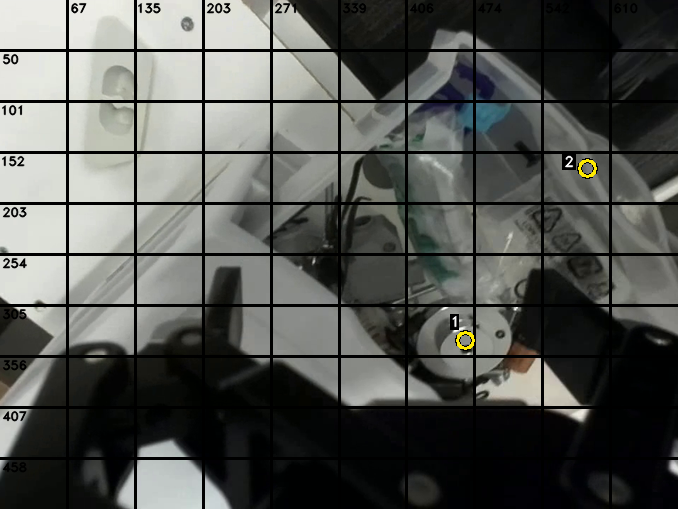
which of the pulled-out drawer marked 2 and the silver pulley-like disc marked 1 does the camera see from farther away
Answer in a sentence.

When the pulled-out drawer marked 2 and the silver pulley-like disc marked 1 are compared by camera distance, the farther is the silver pulley-like disc.

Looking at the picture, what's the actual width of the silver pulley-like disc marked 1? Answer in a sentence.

In reality, the silver pulley-like disc marked 1 is 4.2 cm wide.

